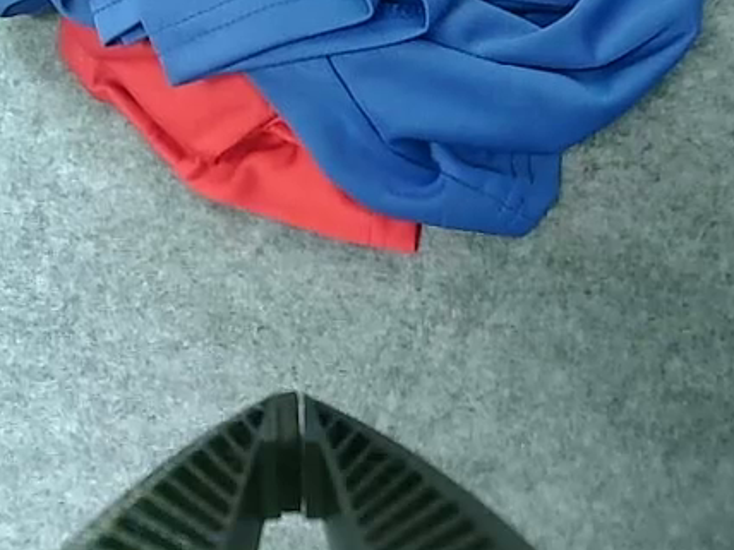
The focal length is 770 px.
**Question:** Kindly provide the distance between the spot at pixel column 316, row 24 and the spot at pixel column 427, row 290. Give it in mm. Number only.
**Answer:** 102

**Question:** From the camera, how far is the spot at pixel column 463, row 280 in mm? Number only.
**Answer:** 281

**Question:** Tell me if the spot at pixel column 26, row 98 is beyond 220 mm from the camera. Answer yes or no.
**Answer:** yes

**Question:** If you measured from the camera, would the spot at pixel column 95, row 362 or the spot at pixel column 316, row 24 be closer?
**Answer:** spot at pixel column 316, row 24

**Question:** Depth of the spot at pixel column 273, row 251 from the viewer in mm? Number only.
**Answer:** 286

**Question:** Guess how far the spot at pixel column 628, row 271 is from the lens. Give it in mm. Number only.
**Answer:** 279

